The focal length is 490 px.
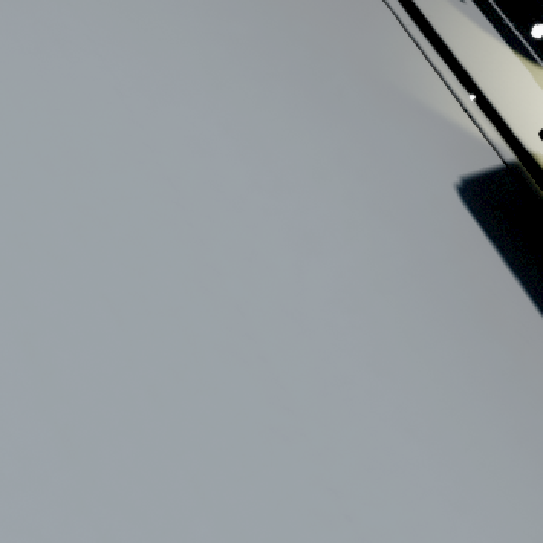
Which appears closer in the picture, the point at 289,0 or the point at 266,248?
the point at 266,248

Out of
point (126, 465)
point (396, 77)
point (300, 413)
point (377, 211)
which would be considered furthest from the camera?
point (396, 77)

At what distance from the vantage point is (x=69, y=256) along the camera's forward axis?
3367 mm

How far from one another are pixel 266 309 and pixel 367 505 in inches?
65.6

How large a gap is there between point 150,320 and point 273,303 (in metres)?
1.15

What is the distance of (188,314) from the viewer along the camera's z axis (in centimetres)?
373

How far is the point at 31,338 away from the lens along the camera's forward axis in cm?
296

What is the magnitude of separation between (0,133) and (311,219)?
9.69 feet

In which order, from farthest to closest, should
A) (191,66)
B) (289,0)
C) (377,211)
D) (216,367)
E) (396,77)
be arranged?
1. (396,77)
2. (289,0)
3. (377,211)
4. (191,66)
5. (216,367)

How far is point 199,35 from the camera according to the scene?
17.9ft

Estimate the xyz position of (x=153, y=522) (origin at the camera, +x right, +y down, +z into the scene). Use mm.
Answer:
(-720, 1504, 2923)

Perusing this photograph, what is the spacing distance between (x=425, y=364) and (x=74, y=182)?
3680 millimetres

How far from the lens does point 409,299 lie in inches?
211

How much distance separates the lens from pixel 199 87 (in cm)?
503

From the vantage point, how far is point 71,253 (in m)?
3.38

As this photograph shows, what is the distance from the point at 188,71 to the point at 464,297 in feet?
13.2

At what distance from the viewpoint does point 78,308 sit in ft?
10.6

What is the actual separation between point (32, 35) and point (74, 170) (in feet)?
4.79

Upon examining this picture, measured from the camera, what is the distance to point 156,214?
398cm

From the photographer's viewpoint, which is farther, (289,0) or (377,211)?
(289,0)

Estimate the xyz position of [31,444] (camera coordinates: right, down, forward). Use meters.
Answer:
(-1.39, 1.00, 2.72)

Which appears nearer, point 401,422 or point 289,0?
point 401,422

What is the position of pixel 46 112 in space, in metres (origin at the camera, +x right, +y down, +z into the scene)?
(-1.85, -1.31, 3.80)
